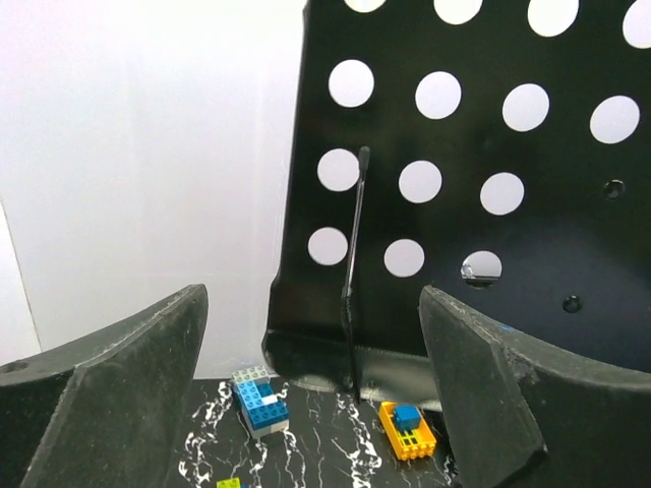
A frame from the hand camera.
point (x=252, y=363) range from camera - 0.804 meters.
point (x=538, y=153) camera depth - 0.198 meters.
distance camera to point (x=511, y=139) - 0.197 meters.
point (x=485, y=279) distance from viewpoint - 0.220 meters.
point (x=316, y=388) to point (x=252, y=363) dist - 0.619 meters.
